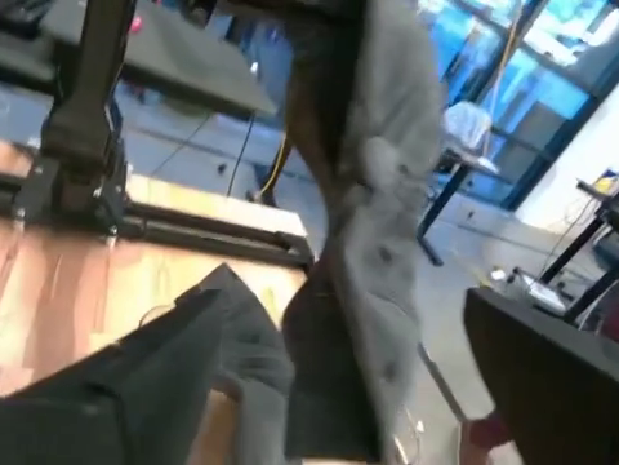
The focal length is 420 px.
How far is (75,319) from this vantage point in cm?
45.7

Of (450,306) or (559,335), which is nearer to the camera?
(559,335)

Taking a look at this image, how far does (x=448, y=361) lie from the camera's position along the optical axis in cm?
222.0

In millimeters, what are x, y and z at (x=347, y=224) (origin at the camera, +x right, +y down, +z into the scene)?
(15, -3, 160)

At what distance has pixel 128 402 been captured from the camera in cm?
6.0

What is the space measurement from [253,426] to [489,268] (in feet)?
11.852

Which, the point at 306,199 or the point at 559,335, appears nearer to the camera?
the point at 559,335

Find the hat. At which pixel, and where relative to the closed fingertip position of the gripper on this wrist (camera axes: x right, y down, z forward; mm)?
[388,194], offset (20, -34, 55)

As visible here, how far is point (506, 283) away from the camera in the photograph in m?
3.394

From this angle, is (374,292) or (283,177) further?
(283,177)

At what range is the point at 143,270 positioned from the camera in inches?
22.21

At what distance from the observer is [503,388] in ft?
0.292

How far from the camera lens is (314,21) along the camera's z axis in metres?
0.181

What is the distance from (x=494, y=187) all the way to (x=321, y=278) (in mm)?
5421

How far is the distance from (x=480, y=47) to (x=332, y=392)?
4436 millimetres

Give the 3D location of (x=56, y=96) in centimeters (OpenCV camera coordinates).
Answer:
(-47.5, -25.5, 78.3)

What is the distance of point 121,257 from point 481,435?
1706mm

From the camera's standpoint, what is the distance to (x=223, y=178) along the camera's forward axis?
2.756 metres
